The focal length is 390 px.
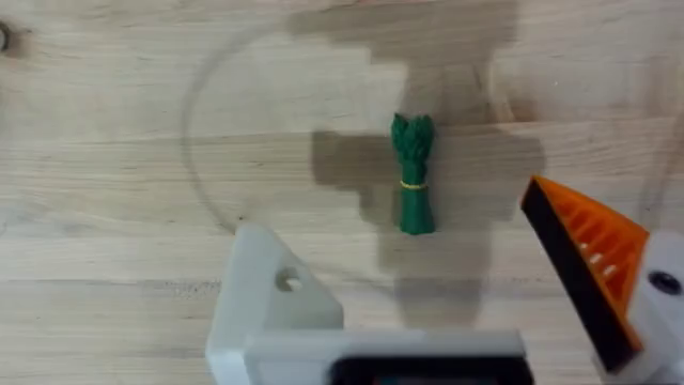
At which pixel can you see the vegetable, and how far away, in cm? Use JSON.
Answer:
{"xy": [414, 173], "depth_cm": 30.0}

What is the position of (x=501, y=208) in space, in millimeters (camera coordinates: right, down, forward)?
(135, 9, 323)

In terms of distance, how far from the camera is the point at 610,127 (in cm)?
30.6

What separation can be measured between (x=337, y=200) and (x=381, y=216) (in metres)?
0.040

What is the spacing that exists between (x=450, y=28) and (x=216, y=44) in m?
0.194

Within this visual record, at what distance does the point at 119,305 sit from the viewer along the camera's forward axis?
37.2 cm

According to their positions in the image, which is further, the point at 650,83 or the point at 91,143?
the point at 91,143

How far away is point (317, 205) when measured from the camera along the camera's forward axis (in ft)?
1.113

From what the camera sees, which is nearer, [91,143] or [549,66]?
[549,66]

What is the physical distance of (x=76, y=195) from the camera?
36.1 centimetres

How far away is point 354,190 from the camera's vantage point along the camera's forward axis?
0.334 meters

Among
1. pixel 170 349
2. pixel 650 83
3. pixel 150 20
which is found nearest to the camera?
pixel 650 83

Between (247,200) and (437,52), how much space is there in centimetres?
20.2

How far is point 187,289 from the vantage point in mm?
363

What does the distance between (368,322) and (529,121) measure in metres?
0.218

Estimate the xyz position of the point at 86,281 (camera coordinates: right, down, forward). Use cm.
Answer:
(-24.2, 8.2, 37.3)

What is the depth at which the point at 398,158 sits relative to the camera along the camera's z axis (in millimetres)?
313

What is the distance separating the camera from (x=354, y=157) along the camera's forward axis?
0.330 metres

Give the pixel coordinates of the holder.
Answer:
(273, 294)
